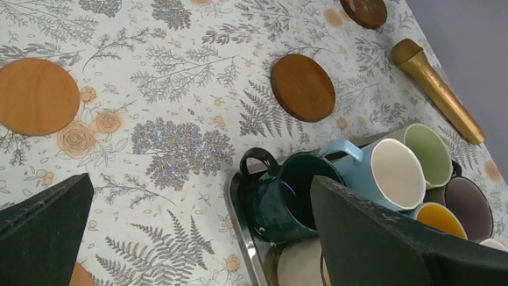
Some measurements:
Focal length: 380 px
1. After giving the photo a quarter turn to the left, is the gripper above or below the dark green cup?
below
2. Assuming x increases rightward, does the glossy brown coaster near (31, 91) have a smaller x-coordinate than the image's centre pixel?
yes
